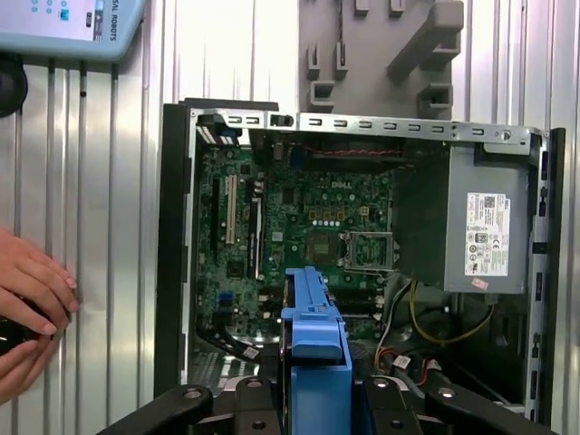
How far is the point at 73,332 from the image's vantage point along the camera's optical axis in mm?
468

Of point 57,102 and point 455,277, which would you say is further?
point 57,102

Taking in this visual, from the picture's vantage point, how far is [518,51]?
0.503m

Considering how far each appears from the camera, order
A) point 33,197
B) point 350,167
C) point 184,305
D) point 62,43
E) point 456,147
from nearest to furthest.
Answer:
point 184,305 < point 456,147 < point 350,167 < point 62,43 < point 33,197

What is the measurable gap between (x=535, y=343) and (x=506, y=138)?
19.2cm

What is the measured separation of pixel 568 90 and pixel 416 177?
0.307 metres

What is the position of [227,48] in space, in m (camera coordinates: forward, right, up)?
(0.479, -0.080, 0.232)

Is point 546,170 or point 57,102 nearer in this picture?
point 546,170

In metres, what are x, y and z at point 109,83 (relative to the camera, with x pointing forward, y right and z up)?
(0.470, -0.235, 0.182)

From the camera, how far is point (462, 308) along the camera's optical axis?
482 millimetres

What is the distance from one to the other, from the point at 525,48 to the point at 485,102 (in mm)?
99

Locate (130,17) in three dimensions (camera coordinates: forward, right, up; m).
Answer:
(0.433, -0.191, 0.248)

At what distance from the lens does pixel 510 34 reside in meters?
0.503

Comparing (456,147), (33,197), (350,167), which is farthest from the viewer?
(33,197)

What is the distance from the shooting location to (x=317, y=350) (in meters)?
0.129

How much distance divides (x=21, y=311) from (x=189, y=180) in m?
0.277

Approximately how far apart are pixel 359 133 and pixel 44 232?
42.0cm

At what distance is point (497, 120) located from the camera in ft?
1.647

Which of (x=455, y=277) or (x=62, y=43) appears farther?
(x=62, y=43)

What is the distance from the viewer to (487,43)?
50.1 cm

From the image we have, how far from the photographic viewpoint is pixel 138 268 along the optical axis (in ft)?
1.555

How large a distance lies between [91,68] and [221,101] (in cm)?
25.2

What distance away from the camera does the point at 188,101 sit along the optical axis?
324 millimetres
